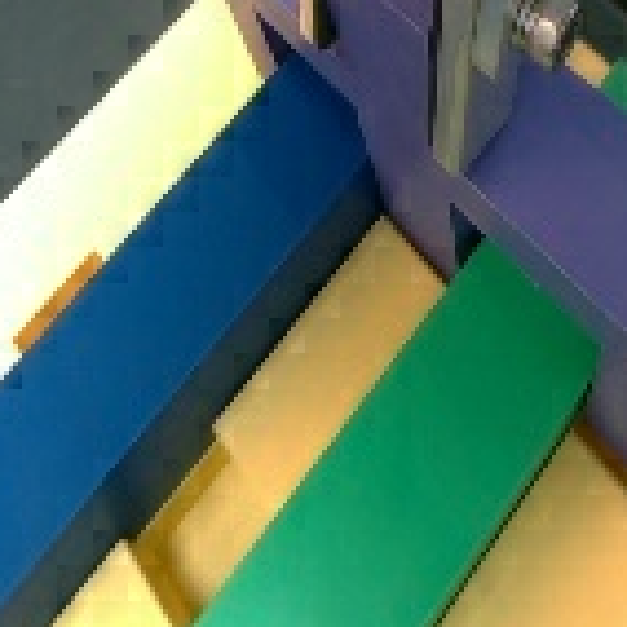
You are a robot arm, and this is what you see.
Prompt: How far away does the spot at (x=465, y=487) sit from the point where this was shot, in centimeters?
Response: About 16.2 cm.

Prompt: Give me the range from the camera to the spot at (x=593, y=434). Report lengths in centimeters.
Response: About 18.9 cm.

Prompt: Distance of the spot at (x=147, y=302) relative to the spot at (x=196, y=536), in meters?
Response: About 0.063 m.

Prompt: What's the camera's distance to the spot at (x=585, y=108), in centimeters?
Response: About 14.6 cm.

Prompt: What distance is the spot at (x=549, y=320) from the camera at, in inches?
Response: About 6.6 in.

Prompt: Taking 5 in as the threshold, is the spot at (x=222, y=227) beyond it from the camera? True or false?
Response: True.

